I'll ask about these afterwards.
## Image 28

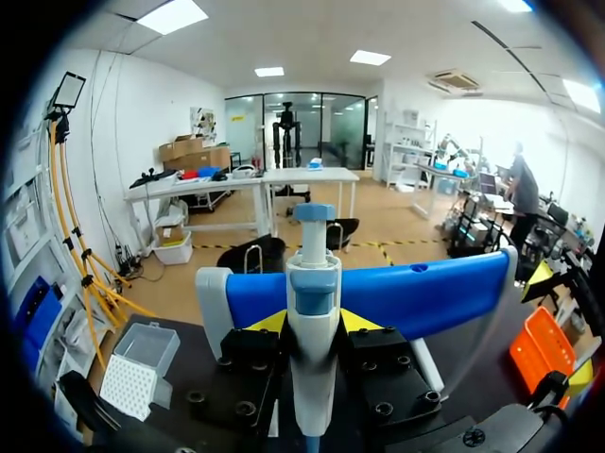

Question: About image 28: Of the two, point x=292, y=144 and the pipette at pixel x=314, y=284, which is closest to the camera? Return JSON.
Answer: {"estimate": "pipette at pixel x=314, y=284"}

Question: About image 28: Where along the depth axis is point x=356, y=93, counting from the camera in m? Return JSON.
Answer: {"estimate_m": 4.42}

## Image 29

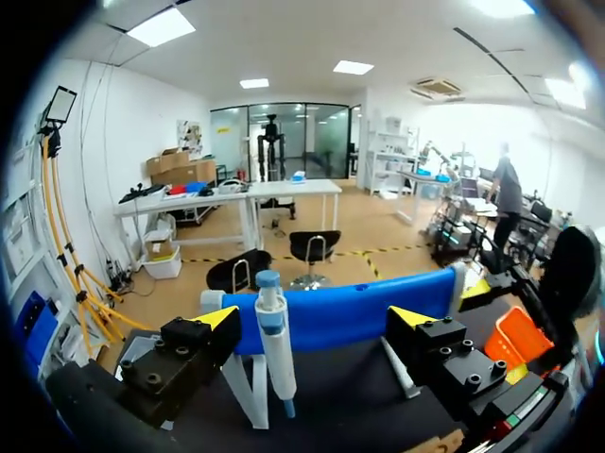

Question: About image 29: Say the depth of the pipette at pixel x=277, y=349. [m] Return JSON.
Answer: {"estimate_m": 0.14}

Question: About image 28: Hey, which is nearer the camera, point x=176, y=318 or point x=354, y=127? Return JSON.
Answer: {"estimate": "point x=176, y=318"}

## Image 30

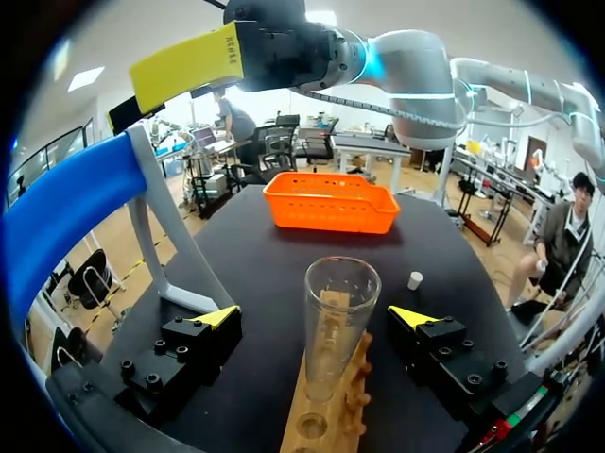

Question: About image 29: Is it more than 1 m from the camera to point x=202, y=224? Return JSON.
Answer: {"estimate": true}

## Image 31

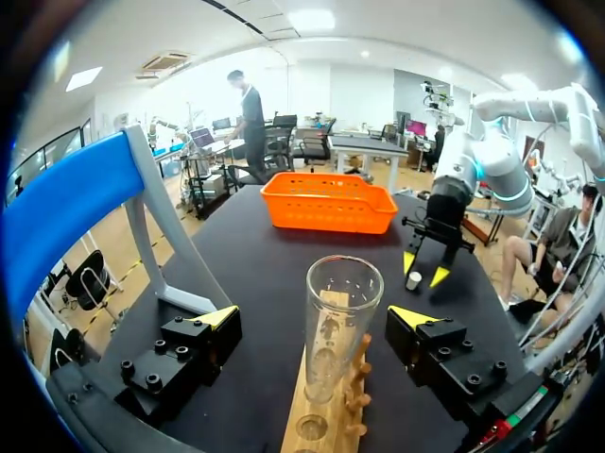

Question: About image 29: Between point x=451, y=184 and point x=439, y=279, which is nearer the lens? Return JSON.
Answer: {"estimate": "point x=439, y=279"}

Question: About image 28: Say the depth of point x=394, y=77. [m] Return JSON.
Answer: {"estimate_m": 3.09}

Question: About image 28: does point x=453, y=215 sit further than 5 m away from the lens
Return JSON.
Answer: {"estimate": false}

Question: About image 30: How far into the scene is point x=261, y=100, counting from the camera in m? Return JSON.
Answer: {"estimate_m": 4.18}

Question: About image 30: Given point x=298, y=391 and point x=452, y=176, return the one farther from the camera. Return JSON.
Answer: {"estimate": "point x=452, y=176"}

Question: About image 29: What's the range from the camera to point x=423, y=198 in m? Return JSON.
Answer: {"estimate_m": 4.28}

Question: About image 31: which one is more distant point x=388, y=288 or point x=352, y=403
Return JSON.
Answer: {"estimate": "point x=388, y=288"}

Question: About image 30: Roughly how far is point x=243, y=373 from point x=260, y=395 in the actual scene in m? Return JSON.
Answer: {"estimate_m": 0.04}

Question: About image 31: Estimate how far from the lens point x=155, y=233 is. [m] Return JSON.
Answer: {"estimate_m": 1.79}

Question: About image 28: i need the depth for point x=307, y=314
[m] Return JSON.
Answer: {"estimate_m": 0.09}

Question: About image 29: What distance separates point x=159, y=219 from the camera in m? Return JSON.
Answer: {"estimate_m": 2.17}

